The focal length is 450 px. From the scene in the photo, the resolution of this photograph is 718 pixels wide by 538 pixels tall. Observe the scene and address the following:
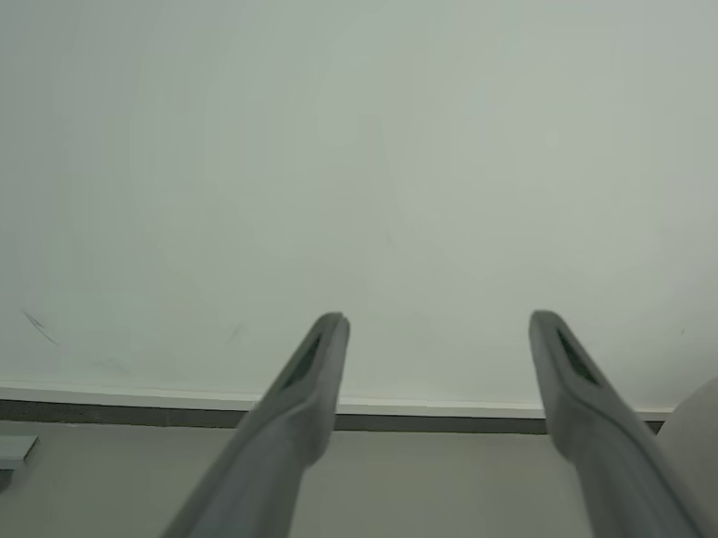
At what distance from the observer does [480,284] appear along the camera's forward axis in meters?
0.685

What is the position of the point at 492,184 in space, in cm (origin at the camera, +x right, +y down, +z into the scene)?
(18.6, -11.8, 61.8)

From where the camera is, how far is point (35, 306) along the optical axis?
67.3cm

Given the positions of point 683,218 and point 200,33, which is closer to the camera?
point 200,33

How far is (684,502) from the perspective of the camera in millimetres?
53

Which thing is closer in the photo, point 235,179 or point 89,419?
point 235,179

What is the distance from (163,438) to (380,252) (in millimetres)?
455

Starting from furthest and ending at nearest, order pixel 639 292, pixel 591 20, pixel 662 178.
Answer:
pixel 639 292
pixel 662 178
pixel 591 20

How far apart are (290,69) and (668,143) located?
525 millimetres

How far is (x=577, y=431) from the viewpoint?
0.245ft

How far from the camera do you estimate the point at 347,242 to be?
0.648 meters

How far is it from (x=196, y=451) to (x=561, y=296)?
630 mm

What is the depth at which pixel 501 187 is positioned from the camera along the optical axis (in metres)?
0.621

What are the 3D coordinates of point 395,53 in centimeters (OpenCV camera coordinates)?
(4.4, -25.8, 55.0)

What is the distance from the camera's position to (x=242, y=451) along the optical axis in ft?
0.237

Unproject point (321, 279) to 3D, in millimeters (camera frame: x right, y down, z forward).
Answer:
(-52, 16, 672)

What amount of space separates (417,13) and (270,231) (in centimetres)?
32.8

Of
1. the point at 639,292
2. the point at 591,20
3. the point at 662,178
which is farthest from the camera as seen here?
the point at 639,292

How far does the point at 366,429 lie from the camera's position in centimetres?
79.6

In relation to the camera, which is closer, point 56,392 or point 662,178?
point 662,178

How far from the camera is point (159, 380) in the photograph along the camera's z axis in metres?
0.734

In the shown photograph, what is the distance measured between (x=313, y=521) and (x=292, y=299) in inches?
12.56

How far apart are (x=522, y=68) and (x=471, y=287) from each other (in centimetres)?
31.4
